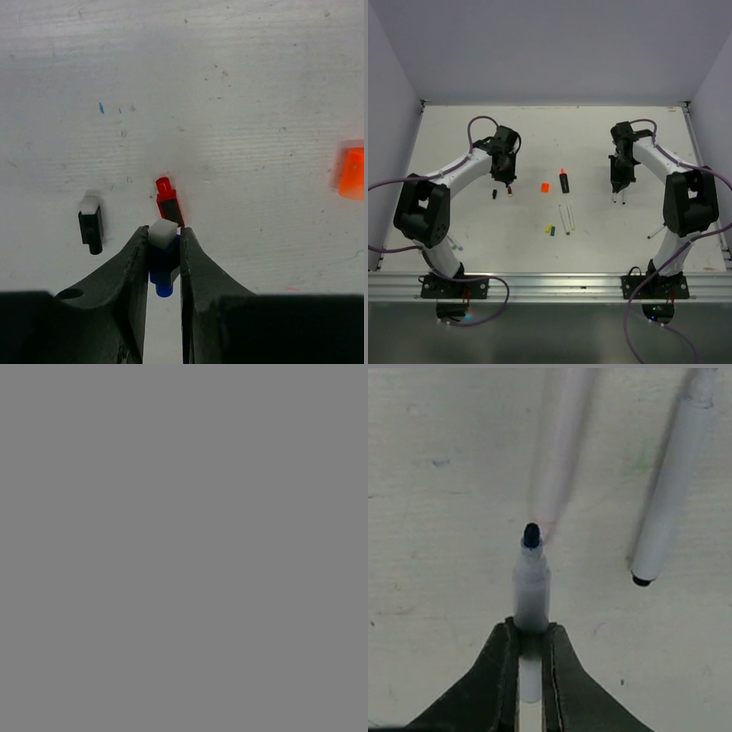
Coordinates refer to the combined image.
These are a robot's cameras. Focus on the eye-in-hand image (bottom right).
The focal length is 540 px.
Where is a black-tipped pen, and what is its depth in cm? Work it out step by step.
Position in the image: (675, 469)
Edges: (662, 458), (695, 468)
Span in pixels = √((695 − 662)² + (468 − 458)²) = 34 px
Actual span ≈ 1.1 cm
Distance = focal length × actual span ÷ span in pixels = 540 × 1.1 ÷ 34 = 17.5 cm
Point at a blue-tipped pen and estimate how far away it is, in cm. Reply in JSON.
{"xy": [530, 572], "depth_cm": 11.8}
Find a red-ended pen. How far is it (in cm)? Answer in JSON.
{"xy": [566, 401], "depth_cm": 15.2}
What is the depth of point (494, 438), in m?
0.17
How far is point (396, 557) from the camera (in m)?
0.20
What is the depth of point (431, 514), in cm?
18.5
